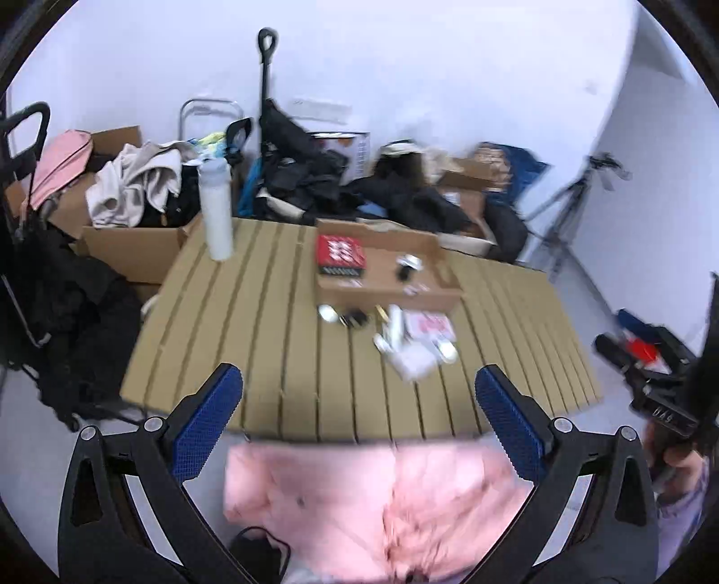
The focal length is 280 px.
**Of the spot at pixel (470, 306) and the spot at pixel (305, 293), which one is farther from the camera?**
The spot at pixel (470, 306)

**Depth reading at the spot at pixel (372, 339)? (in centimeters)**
About 50.9 cm

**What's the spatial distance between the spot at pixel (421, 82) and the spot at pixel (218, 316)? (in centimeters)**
About 104.3 cm

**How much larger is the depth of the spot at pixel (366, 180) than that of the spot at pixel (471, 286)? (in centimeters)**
About 23.1 cm

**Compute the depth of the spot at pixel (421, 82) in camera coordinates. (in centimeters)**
About 83.2 cm

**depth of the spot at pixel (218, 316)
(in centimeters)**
About 46.4 cm

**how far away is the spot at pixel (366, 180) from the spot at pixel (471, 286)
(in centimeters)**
About 51.1 cm

